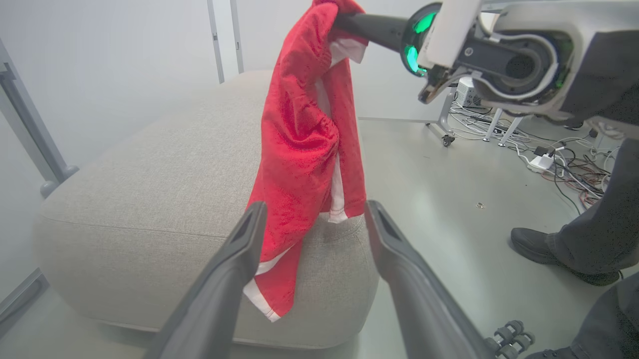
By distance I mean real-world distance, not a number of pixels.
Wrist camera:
Measured point to point, the point at (578, 146) and the point at (352, 288) are 1.596 m apart.
Measured point to point, the point at (330, 272) and the point at (398, 192) are 0.642 m apart.
Measured point to point, the point at (120, 59) and the point at (317, 161) are 0.871 m apart.
The z-distance from the camera to the point at (578, 146) is 1.199 m.
Of the point at (221, 179) and the point at (317, 161), nearest the camera position is the point at (317, 161).
In this image, the point at (120, 59) is behind the point at (352, 288) by roughly 0.396 m.
